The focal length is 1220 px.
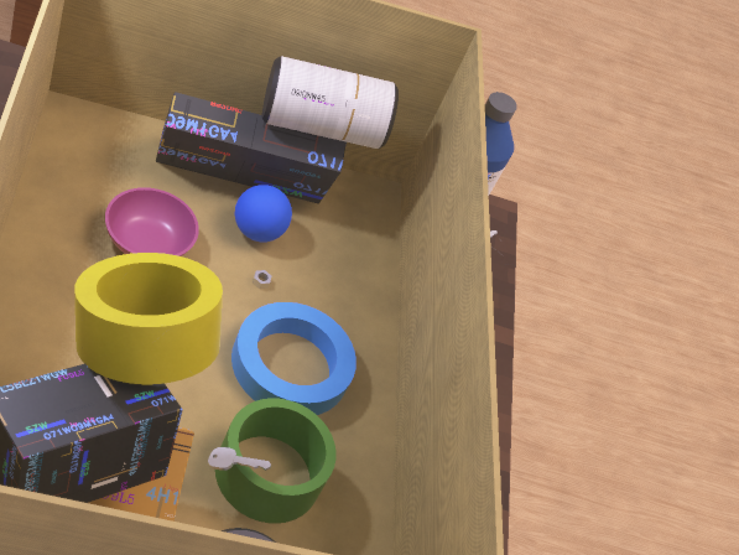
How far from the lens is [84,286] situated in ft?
2.863

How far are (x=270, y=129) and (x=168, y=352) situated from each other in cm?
39.8

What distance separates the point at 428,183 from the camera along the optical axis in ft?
4.023

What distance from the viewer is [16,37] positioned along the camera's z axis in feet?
8.234

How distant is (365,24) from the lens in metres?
1.187

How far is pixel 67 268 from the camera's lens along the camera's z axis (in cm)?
112.1

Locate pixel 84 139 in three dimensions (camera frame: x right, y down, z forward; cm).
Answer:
(-29.1, -14.1, 123.2)

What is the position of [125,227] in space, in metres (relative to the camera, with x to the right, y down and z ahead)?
(-0.236, -0.049, 1.170)

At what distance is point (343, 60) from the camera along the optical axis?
122.0cm

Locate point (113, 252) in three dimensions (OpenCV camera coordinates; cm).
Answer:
(-24.4, -2.4, 115.1)

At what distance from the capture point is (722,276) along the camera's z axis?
111.24 inches

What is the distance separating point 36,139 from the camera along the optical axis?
1.211m

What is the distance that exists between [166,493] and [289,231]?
0.376 m

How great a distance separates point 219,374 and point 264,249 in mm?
166

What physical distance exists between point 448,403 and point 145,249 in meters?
0.350

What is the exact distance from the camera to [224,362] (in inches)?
43.78
